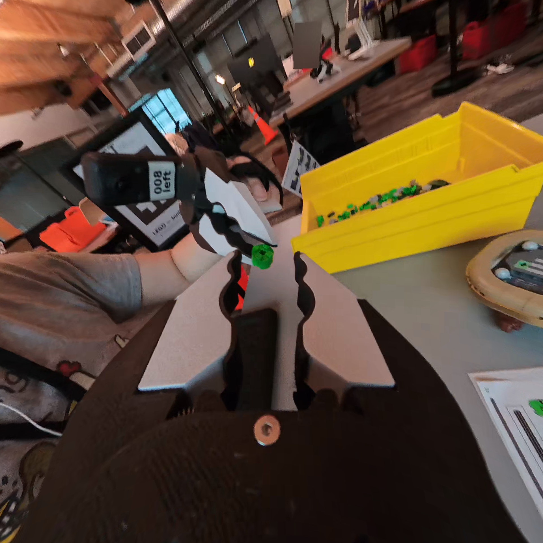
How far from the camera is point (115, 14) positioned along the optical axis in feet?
14.966

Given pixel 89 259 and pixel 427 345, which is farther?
pixel 89 259

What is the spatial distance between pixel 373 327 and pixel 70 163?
720 millimetres

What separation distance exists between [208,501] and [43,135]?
695.0 centimetres

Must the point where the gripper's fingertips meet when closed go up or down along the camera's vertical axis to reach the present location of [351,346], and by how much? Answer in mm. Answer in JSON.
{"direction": "down", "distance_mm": 38}

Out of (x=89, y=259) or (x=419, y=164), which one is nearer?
(x=89, y=259)

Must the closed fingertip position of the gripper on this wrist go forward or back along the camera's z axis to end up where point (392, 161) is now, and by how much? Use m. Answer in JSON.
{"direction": "forward", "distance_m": 0.266}

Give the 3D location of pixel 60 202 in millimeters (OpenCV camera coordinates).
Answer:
(-3836, -1250, 4134)

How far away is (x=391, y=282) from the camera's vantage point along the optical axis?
1.044ft

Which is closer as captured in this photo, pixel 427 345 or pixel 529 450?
pixel 529 450

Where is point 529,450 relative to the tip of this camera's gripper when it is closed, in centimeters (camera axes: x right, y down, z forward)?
(19.1, 14.5, 1.4)

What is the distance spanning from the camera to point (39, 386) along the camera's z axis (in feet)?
0.813

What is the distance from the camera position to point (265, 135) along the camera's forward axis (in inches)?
183.27

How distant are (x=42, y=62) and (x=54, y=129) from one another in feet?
3.576

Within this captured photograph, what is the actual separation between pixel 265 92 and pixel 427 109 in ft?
11.971

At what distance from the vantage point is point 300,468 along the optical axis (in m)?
0.045

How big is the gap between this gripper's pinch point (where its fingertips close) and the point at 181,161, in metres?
0.162

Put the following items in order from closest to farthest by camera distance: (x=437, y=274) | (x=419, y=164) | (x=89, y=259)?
(x=437, y=274)
(x=89, y=259)
(x=419, y=164)

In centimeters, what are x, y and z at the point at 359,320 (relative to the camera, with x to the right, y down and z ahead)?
(3.2, 1.8, 8.3)

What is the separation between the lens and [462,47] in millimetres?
2588

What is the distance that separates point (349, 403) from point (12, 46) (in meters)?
6.439

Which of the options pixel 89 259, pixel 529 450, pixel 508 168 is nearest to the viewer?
pixel 529 450

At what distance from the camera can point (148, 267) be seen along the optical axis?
17.59 inches

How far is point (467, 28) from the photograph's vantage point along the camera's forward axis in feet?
8.050

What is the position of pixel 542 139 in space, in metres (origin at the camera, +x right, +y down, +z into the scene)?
(0.271, -0.132, 0.228)

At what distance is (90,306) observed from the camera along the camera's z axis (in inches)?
14.06

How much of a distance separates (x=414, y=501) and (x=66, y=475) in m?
0.068
